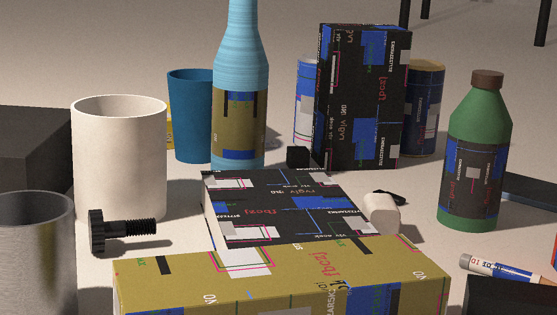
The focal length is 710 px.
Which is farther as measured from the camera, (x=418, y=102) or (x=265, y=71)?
(x=418, y=102)

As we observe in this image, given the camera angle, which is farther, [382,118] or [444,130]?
[444,130]

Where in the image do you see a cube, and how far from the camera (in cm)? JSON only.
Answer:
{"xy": [297, 157], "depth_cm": 85.6}

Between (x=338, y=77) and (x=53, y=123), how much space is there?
1.056 feet

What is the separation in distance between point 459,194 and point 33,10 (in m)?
1.717

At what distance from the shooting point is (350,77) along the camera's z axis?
83.1cm

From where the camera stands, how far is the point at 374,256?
1.630 feet

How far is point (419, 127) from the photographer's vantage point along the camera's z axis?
3.003 feet

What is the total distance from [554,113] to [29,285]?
98.6 centimetres

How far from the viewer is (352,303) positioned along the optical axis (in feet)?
1.494

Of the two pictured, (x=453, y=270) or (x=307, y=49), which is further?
(x=307, y=49)

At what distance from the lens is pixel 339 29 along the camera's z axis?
0.818 m

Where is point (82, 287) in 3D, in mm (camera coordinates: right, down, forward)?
(-156, 103, 566)

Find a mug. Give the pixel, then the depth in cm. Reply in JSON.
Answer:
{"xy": [119, 157], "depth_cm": 65.1}

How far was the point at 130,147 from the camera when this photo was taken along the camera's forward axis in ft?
2.134

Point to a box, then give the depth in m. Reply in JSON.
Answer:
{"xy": [360, 96], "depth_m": 0.841}

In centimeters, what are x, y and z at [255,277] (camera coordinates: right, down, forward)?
(-1.5, 7.8, 45.7)

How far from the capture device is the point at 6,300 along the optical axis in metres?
0.476

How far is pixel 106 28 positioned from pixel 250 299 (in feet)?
5.029

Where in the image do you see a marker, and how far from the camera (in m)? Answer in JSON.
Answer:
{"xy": [500, 270], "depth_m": 0.612}

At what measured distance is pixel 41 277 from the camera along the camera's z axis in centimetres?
47.8
